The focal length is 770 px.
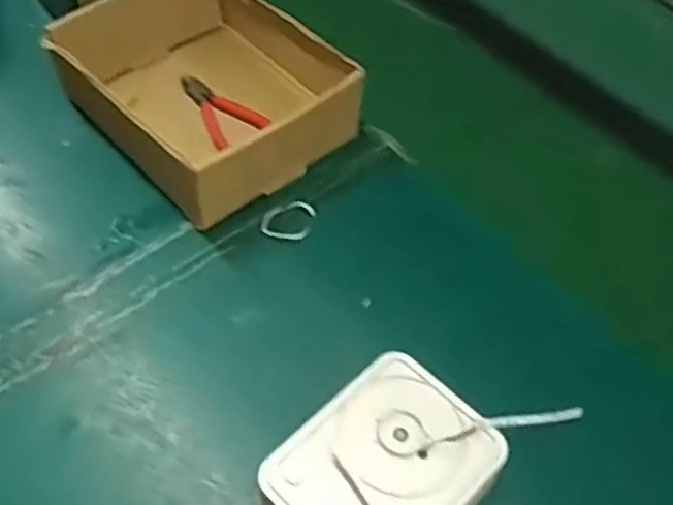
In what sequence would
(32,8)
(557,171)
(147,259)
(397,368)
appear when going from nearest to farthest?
(397,368), (147,259), (557,171), (32,8)

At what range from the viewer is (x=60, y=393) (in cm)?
51.0

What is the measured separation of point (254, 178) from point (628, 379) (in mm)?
326

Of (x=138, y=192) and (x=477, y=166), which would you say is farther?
(x=477, y=166)

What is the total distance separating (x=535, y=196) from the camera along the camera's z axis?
0.66m

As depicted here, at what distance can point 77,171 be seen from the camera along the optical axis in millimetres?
627

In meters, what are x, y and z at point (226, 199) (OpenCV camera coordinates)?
(-0.084, -0.040, 0.586)

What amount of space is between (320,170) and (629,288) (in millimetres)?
264

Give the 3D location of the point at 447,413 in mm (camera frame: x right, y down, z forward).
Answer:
(67, 97, 467)

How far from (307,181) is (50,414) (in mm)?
268

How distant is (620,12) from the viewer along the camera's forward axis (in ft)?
2.97

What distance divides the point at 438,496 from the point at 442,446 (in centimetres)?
3.0

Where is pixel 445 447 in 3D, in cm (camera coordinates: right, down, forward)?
(6.4, 11.4, 45.3)

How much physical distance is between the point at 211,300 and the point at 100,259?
0.09 meters

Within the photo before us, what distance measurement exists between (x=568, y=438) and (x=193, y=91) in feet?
1.40

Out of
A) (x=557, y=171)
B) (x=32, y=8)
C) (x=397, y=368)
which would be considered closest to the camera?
(x=397, y=368)

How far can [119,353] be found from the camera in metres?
0.53

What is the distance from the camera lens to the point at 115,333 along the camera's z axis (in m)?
0.54

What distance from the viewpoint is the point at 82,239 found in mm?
587

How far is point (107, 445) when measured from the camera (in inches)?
19.28

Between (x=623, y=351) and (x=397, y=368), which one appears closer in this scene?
(x=397, y=368)

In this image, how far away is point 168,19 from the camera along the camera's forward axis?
0.69m

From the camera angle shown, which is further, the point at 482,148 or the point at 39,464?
the point at 482,148
